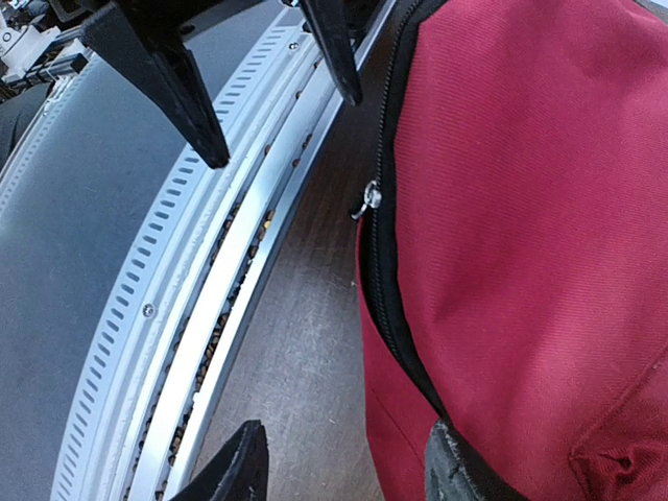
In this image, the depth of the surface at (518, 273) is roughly 11.8 cm.
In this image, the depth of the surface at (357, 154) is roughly 25.4 cm.
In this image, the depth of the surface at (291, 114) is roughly 28.2 cm.
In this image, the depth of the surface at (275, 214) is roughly 25.0 cm.
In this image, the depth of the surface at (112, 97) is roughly 36.8 cm.
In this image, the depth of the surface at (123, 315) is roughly 24.1 cm.
